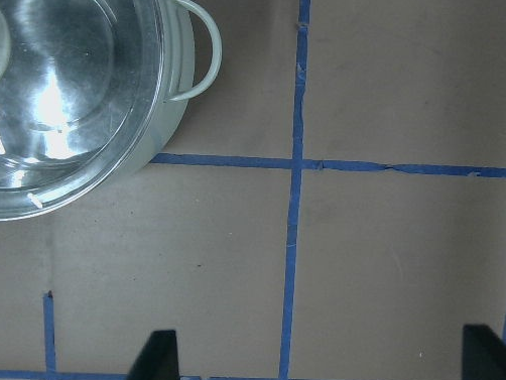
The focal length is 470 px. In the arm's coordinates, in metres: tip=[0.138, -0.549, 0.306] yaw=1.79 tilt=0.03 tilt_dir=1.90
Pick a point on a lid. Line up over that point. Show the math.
Lid: at (70, 78)
Where the gripper would land: (285, 194)
Gap right in the picture ≈ -0.177 m
Gap up in the picture ≈ 0.112 m
Picture right, in the arm's axes = (cos(yaw), sin(yaw)) = (cos(1.79), sin(1.79)) = (-0.217, 0.976)
Picture up, in the arm's axes = (-sin(yaw), cos(yaw)) = (-0.976, -0.217)
Move = gap right × picture right + gap up × picture up = -0.177 × (-0.217, 0.976) + 0.112 × (-0.976, -0.217) = (-0.071, -0.197) m
Target = tip + move = (0.138, -0.549) + (-0.071, -0.197) = (0.067, -0.746) m
Distance to move = √((-0.071)² + (-0.197)²) = 0.209 m
Lined up to begin with (within 0.02 m)? 0.209 ≥ 0.02, so no
